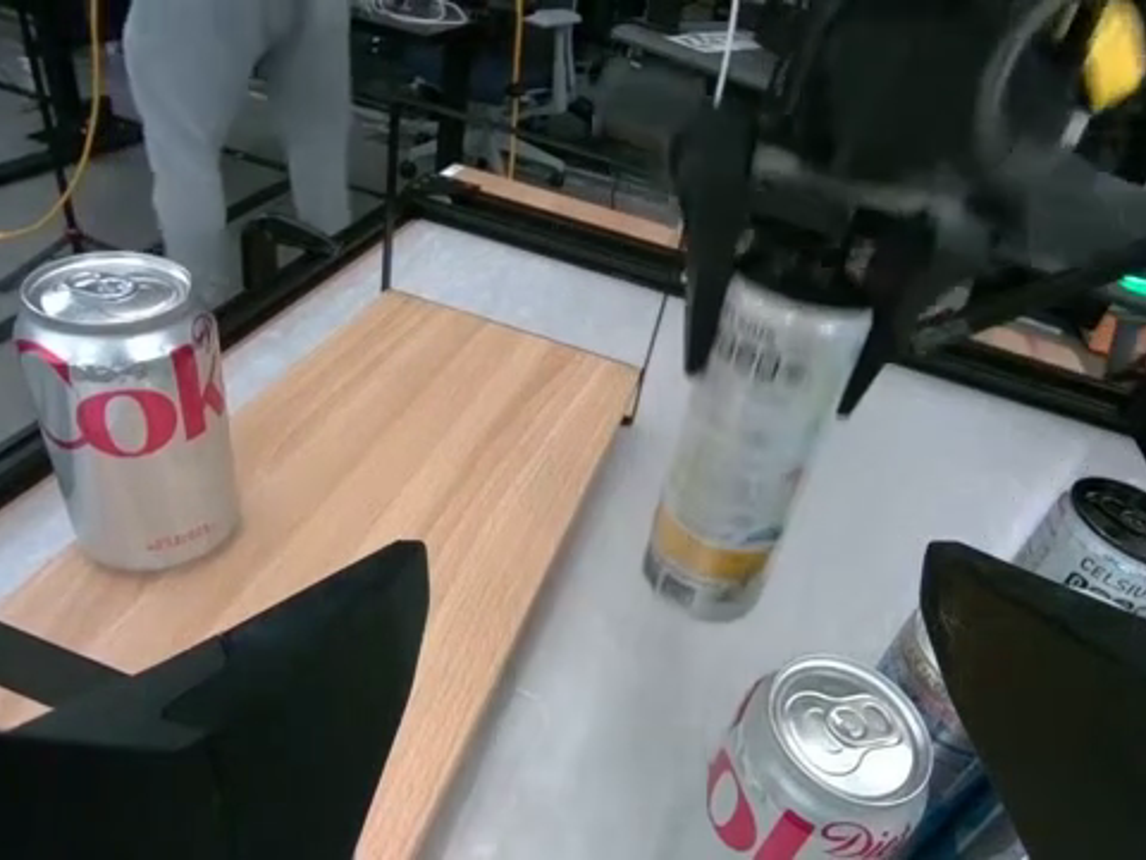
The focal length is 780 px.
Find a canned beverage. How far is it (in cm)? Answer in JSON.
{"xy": [118, 345], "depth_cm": 26.7}
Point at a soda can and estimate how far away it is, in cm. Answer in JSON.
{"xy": [769, 385], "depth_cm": 27.5}
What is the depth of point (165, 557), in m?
0.323
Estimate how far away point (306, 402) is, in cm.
44.3
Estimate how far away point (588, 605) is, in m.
0.422
